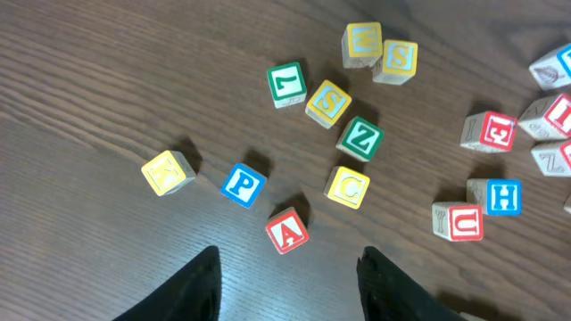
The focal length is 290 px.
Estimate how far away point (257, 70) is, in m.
0.29
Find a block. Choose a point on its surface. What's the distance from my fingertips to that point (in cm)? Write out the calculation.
Where the fingertips would meet: pixel (284, 263), depth ≈ 9.5 cm
Block: pixel (289, 231), depth ≈ 25.2 cm
Forward = object depth − fingertip depth = 25.2 − 9.5 = 15.7 cm
Right of the fingertips ≈ 0.3 cm
Down from the fingertips ≈ 2.8 cm
Total distance = √(forward² + right² + down²) = √(15.7² + 0.3² + 2.8²) = 16.0 cm
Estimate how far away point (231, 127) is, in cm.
28.5
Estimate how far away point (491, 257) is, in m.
0.28
